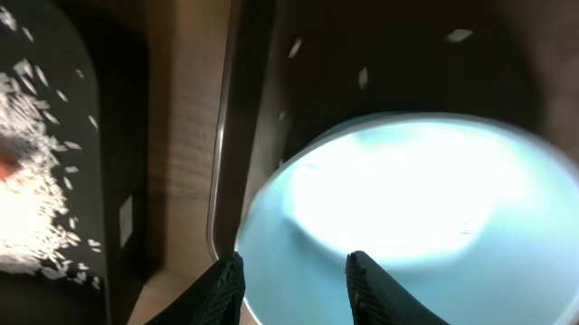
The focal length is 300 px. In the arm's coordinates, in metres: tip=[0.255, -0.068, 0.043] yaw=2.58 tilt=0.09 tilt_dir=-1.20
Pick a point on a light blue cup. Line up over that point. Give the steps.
Light blue cup: at (437, 190)
Spot straight below the gripper: (297, 191)
Error right in the picture ≈ 0.065 m
Error up in the picture ≈ 0.004 m
Picture right, in the arm's axes = (cos(yaw), sin(yaw)) = (cos(2.58), sin(2.58)) = (-0.846, 0.533)
Picture up, in the arm's axes = (-sin(yaw), cos(yaw)) = (-0.533, -0.846)
Move = error right × picture right + error up × picture up = 0.065 × (-0.846, 0.533) + 0.004 × (-0.533, -0.846) = (-0.057, 0.031) m
Target = tip + move = (0.255, -0.068) + (-0.057, 0.031) = (0.198, -0.037) m
Distance to move = √((-0.057)² + 0.031²) = 0.065 m
Lined up already (within 0.02 m)? 0.065 ≥ 0.02, so no
